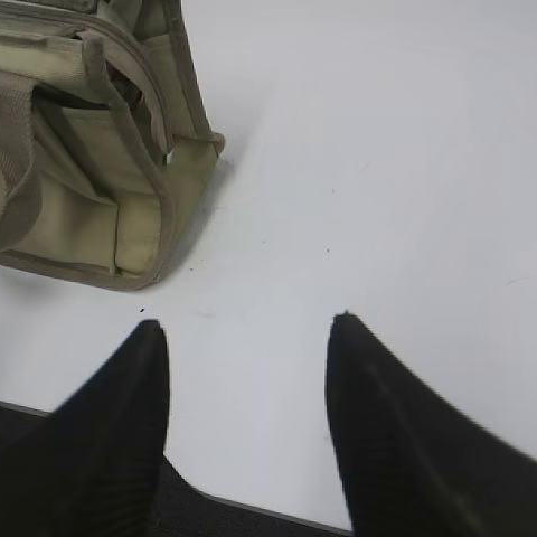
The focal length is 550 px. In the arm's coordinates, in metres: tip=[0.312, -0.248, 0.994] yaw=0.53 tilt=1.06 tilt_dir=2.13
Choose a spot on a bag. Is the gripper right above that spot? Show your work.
Bag: at (56, 148)
Going straight down, the gripper lands at: (261, 536)
Offset right in the picture ~ -0.109 m
Offset up in the picture ~ 0.178 m
Picture right, in the arm's axes = (cos(yaw), sin(yaw)) = (cos(0.53), sin(0.53)) = (0.863, 0.506)
Picture up, in the arm's axes = (-sin(yaw), cos(yaw)) = (-0.506, 0.863)
Move = offset right * picture right + offset up * picture up = -0.109 * (0.863, 0.506) + 0.178 * (-0.506, 0.863) = (-0.184, 0.098) m
Target = tip + move = (0.312, -0.248) + (-0.184, 0.098) = (0.128, -0.150) m
Distance to move = sqrt((-0.184)**2 + 0.098**2) = 0.208 m
Lined up (within 0.02 m)? 0.208 >= 0.02, so no
